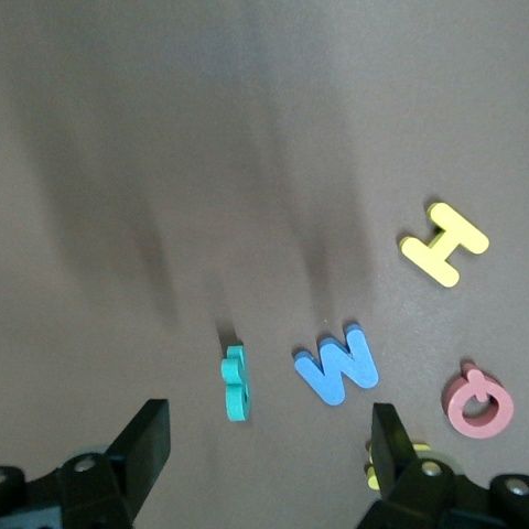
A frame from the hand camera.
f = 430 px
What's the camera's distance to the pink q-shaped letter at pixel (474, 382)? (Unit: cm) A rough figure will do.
It's 21 cm away.
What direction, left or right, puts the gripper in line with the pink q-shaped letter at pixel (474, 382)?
I'm going with right.
